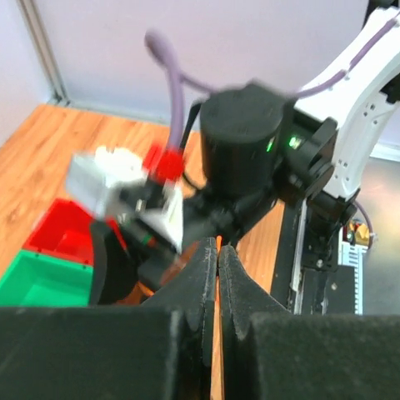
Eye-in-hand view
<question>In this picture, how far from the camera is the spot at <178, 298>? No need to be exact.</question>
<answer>0.09 meters</answer>
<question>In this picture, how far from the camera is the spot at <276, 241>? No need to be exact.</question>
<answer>0.73 meters</answer>
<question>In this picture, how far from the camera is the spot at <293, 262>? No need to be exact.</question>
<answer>0.70 meters</answer>
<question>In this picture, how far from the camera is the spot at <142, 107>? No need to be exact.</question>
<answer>1.04 meters</answer>
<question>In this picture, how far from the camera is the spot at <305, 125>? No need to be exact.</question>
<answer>0.34 meters</answer>
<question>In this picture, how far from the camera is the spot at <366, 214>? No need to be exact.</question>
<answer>0.73 meters</answer>
